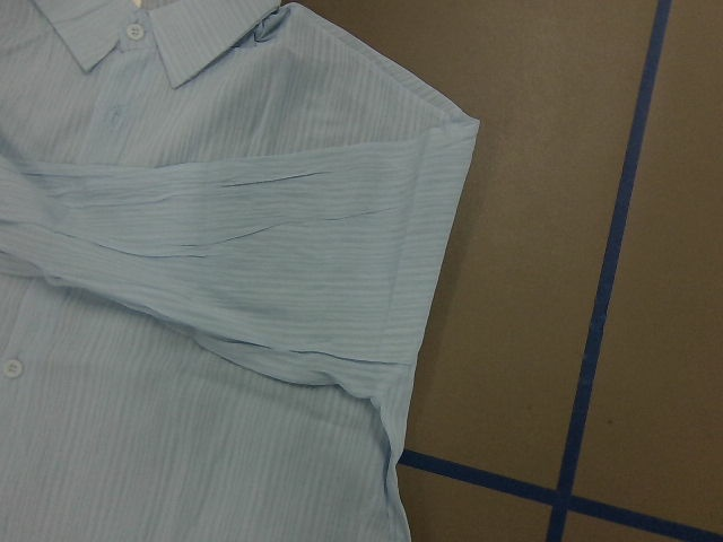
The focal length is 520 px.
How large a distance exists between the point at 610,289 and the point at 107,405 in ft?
1.147

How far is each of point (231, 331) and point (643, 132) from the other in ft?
1.074

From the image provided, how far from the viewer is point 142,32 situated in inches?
15.40

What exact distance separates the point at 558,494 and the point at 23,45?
1.636 ft

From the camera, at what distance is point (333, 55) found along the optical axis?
0.388 metres

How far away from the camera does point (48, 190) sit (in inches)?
14.67

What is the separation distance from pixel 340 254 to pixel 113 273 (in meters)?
0.150

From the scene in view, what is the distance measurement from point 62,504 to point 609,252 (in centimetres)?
40.3

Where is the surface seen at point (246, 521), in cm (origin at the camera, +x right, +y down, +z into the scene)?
(-7.4, 16.2, 33.5)

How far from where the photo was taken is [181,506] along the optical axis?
0.336 m

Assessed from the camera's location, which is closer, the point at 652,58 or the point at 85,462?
the point at 85,462

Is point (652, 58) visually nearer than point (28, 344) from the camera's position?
No

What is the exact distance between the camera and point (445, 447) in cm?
34.6

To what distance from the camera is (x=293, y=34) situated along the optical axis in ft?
1.258

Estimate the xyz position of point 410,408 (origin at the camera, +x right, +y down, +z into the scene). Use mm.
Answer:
(32, 93, 350)

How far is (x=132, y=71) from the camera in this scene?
0.386m

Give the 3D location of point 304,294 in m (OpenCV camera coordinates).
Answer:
(-0.040, 0.017, 0.360)

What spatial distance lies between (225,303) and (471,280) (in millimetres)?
170

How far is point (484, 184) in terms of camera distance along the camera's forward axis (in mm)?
375

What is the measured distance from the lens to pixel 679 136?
15.04 inches

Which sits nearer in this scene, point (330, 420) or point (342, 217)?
point (330, 420)
